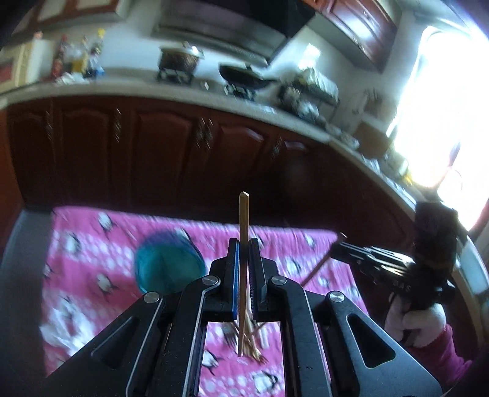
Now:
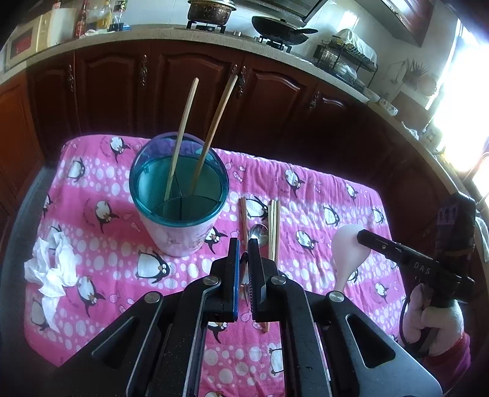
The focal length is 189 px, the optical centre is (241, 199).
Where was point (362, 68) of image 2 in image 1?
[323, 103]
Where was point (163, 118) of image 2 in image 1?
[137, 173]
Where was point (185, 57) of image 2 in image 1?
[155, 114]
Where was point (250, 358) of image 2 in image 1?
[239, 384]
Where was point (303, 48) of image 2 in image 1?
[266, 90]
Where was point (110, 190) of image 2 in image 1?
[106, 265]
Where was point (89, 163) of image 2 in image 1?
[83, 239]
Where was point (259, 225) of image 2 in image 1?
hidden
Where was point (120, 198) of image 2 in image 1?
[117, 272]
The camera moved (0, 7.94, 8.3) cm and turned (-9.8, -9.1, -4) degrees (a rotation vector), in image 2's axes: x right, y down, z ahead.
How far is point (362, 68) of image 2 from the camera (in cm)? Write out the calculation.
In image 1: (323, 103)
Lens distortion: too large to triangulate
Depth ≈ 107.8 cm
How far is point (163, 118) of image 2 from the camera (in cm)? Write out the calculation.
In image 1: (137, 173)
Lens distortion: too large to triangulate
Depth ≈ 80.2 cm
